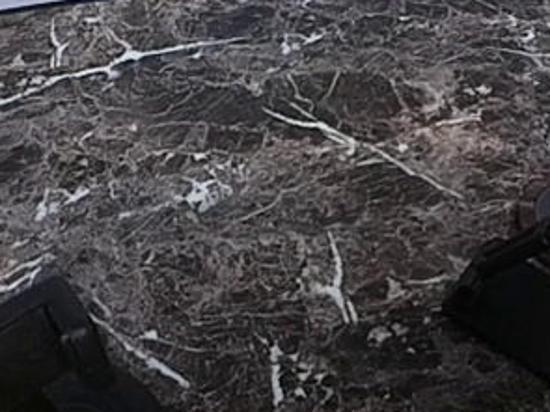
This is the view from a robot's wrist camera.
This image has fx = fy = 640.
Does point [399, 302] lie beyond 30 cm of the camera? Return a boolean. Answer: True
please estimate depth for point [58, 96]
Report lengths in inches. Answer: Looks like 20.0 in.
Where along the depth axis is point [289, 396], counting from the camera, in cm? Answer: Looks like 37.4 cm.
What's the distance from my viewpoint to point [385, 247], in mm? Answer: Estimated at 437 mm.
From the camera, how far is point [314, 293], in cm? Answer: Around 41.5 cm.
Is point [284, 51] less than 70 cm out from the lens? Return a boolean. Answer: True
